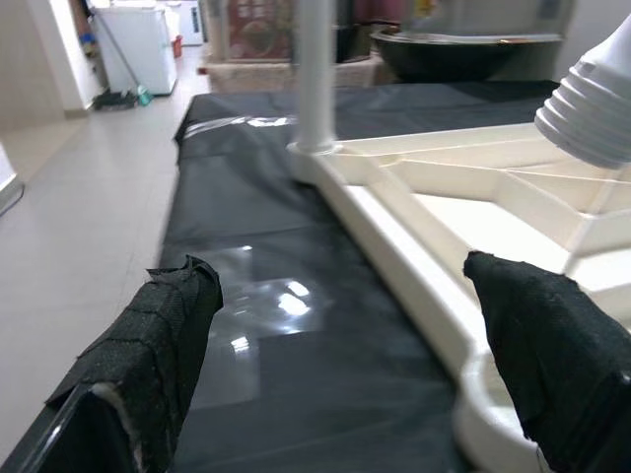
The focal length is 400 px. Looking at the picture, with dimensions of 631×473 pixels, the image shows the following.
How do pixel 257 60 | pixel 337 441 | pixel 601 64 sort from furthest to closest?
pixel 257 60 → pixel 337 441 → pixel 601 64

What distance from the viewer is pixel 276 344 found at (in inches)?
10.26

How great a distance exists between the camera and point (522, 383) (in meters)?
0.080

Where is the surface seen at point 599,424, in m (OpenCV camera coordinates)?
(0.044, 0.029, 0.062)

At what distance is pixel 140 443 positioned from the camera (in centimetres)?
6.4

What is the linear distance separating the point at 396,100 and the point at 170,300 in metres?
0.818

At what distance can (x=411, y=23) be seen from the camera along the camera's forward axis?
3.410 ft

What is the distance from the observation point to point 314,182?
18.02 inches

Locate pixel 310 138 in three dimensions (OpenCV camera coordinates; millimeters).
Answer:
(-11, -111, 441)

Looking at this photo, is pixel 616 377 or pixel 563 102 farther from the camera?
pixel 563 102

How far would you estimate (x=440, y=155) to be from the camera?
464 mm

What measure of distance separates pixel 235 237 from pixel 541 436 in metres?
0.320

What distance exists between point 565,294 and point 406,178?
14.10 inches

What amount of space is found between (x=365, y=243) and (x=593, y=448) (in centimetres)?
27.8

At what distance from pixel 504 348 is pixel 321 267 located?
0.249 meters

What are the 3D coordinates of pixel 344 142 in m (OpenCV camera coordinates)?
(0.030, -0.115, 0.477)

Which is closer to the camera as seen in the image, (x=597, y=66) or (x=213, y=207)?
(x=597, y=66)

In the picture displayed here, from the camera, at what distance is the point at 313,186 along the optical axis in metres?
0.463

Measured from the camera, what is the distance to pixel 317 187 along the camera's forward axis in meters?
0.452

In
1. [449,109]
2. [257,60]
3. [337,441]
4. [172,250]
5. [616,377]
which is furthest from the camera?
[257,60]

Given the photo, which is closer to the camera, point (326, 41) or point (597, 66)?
point (597, 66)

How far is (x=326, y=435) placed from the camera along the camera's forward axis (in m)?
0.209

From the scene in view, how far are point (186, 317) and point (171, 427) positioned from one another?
0.020 m
